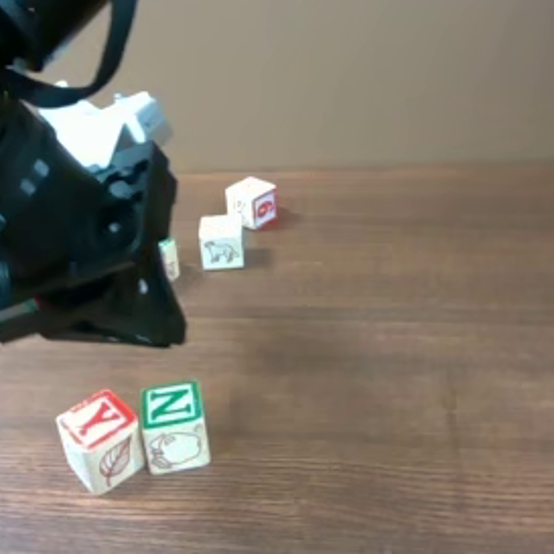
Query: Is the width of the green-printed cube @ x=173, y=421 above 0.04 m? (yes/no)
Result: No
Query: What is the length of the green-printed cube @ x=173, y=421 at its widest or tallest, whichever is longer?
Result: Approximately 0.042 m
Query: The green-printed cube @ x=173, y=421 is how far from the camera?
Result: Approximately 0.318 m
